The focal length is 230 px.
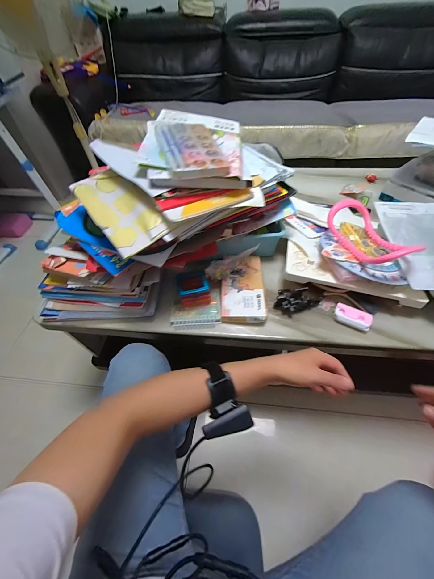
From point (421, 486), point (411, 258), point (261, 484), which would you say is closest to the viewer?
point (421, 486)

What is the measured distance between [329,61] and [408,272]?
1687mm

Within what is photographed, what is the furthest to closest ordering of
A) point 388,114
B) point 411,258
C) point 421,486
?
point 388,114, point 411,258, point 421,486

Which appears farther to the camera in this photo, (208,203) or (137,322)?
(137,322)

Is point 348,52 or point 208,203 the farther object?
point 348,52

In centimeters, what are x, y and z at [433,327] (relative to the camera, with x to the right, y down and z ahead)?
(45.6, 8.0, 49.5)

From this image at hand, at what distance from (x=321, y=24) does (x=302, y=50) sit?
0.593 ft

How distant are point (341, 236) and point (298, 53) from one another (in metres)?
1.609

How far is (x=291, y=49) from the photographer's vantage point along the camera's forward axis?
142.9cm

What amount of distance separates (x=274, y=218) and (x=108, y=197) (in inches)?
13.75

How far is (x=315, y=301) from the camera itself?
1.723 ft

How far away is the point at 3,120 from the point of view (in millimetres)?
1072

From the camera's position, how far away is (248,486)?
0.687 m

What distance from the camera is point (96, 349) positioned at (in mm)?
748

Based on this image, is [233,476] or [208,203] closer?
[208,203]

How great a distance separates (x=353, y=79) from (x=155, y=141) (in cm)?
176.4

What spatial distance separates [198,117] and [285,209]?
0.278 m

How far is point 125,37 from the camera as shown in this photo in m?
1.498

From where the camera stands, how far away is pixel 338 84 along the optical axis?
4.876 feet

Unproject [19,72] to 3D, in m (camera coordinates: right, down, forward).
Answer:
(-0.888, -0.974, 1.053)

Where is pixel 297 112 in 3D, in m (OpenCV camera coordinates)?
(0.556, -1.228, 1.628)

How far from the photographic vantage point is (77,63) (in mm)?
1419

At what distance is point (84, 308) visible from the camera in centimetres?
51.6
